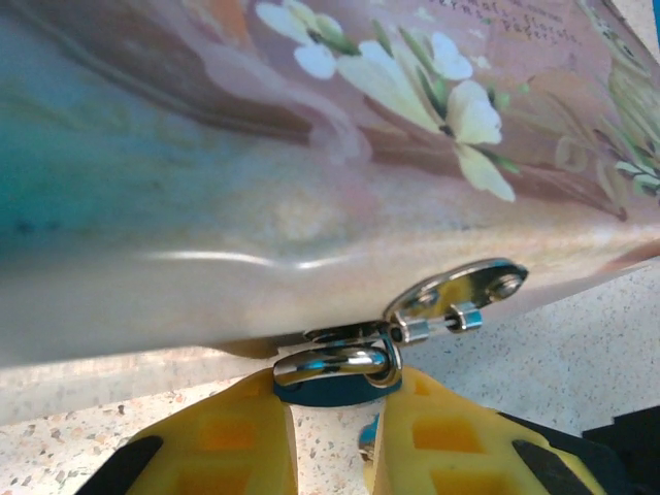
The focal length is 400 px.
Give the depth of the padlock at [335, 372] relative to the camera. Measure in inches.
Maybe 2.7 in.
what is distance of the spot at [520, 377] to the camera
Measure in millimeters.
Estimated at 266 mm.
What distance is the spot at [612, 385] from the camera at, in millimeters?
Roughly 325 mm.
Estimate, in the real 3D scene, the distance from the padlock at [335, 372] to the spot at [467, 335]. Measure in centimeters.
It comes to 19.7 cm.
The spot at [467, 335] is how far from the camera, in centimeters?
That's 24.4 cm.
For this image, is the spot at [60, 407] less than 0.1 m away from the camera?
no
